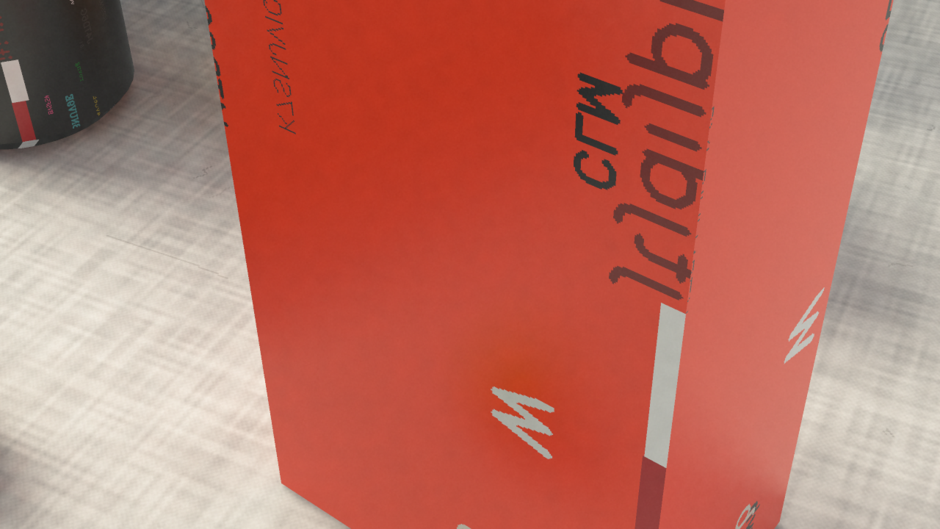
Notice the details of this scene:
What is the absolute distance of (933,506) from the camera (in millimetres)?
302

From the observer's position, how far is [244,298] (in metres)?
0.364

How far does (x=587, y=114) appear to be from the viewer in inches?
7.19

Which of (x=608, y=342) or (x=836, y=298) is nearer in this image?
(x=608, y=342)

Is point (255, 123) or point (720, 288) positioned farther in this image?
point (255, 123)

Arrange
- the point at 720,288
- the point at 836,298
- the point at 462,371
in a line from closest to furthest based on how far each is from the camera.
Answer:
the point at 720,288 < the point at 462,371 < the point at 836,298

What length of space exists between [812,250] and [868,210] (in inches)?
6.80

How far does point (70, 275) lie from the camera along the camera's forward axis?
0.373 meters

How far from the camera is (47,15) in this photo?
0.398 m

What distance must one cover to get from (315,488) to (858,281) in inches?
6.71

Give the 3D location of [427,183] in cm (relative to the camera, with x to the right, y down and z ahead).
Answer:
(-0.7, -1.4, 21.4)

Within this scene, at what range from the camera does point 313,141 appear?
0.228m

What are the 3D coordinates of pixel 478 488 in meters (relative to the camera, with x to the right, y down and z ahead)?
(0.002, 0.045, 0.253)

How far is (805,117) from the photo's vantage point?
20.0 centimetres

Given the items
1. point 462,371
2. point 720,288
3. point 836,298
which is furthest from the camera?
point 836,298

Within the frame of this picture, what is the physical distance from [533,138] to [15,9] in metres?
0.256

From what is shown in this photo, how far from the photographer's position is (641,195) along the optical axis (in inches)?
7.25

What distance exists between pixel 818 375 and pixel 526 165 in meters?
0.170

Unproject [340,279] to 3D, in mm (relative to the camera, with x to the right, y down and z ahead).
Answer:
(-25, 3, 246)

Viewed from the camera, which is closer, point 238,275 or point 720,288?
point 720,288

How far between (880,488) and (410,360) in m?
0.131

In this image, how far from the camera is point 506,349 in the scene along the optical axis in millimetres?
224

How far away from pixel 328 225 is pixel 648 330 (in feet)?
0.231
